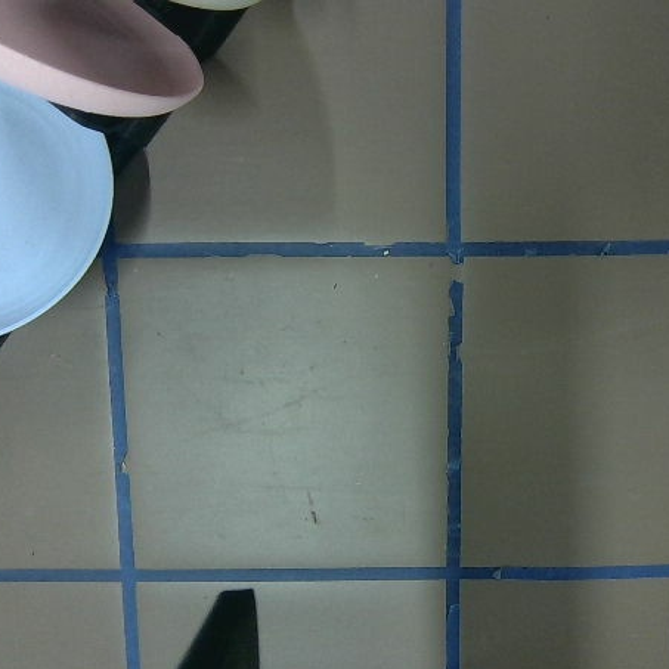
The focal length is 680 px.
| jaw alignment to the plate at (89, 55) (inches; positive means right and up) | (-7.1, +7.5) |
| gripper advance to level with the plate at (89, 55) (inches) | 8.5 |
